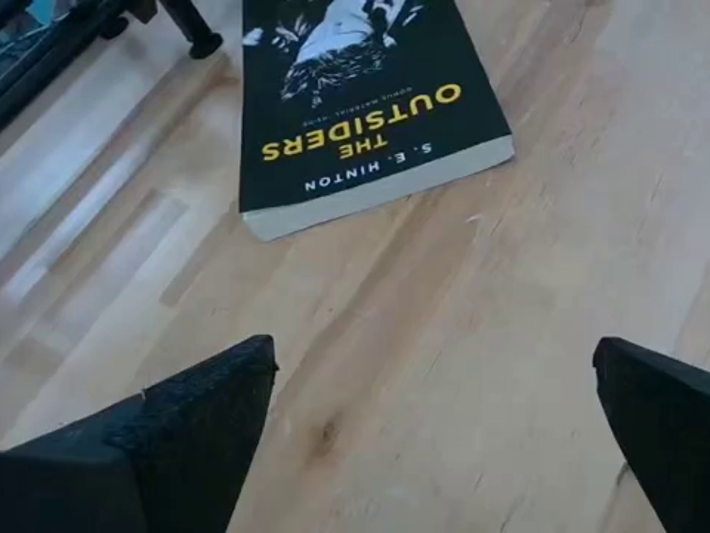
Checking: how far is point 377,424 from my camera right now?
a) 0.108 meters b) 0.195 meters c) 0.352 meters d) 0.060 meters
b) 0.195 meters
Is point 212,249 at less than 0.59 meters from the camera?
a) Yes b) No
a) Yes
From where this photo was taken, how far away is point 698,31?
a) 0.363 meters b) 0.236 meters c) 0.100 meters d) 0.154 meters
b) 0.236 meters
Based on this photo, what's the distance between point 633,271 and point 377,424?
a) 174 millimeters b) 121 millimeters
b) 121 millimeters
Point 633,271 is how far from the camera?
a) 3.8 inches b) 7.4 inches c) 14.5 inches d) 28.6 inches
b) 7.4 inches
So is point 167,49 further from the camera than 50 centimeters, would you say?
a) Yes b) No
b) No
